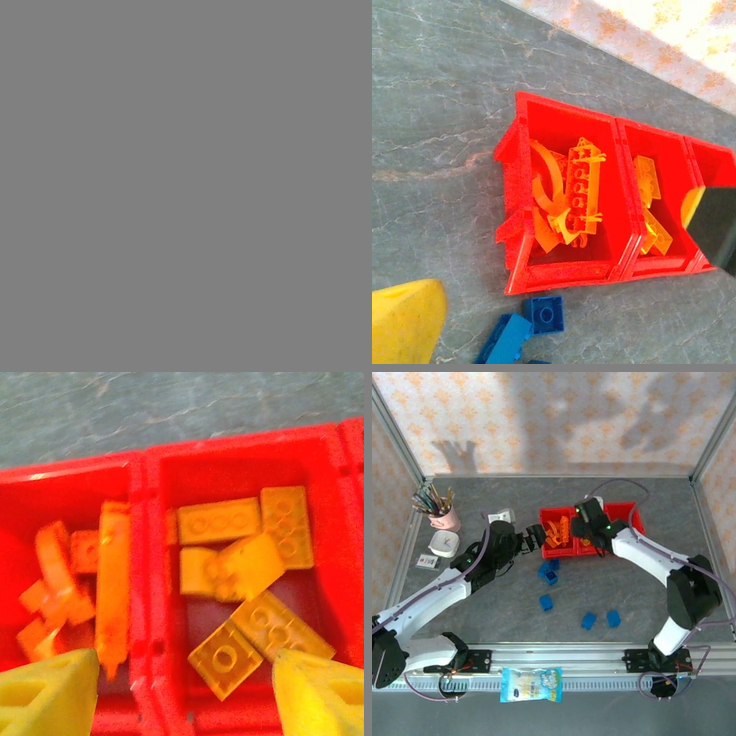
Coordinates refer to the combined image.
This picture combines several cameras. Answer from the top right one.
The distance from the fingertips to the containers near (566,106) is 24.5 cm.
